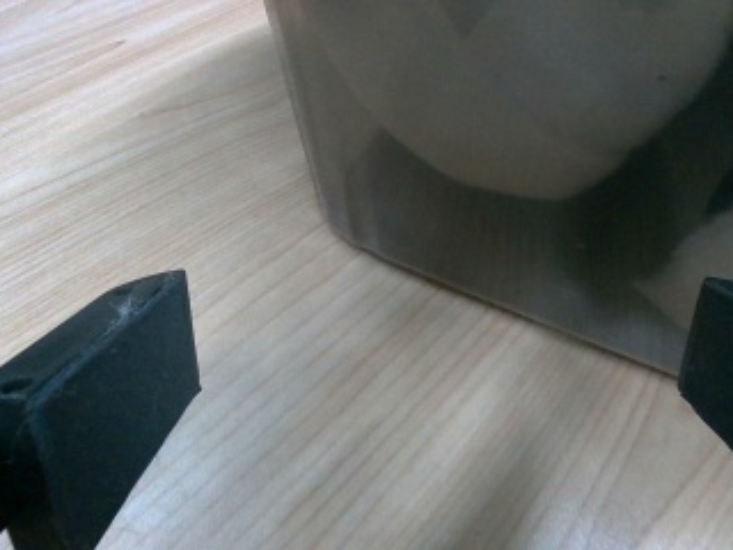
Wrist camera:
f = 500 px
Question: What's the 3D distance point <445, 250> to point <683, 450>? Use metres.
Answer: 0.086 m

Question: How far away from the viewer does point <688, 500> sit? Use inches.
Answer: 4.9 in

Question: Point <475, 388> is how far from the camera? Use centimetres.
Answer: 14.3 cm

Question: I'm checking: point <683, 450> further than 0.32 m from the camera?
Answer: No

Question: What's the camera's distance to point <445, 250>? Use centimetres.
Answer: 14.8 cm

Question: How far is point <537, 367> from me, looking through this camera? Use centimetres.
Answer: 14.6 cm

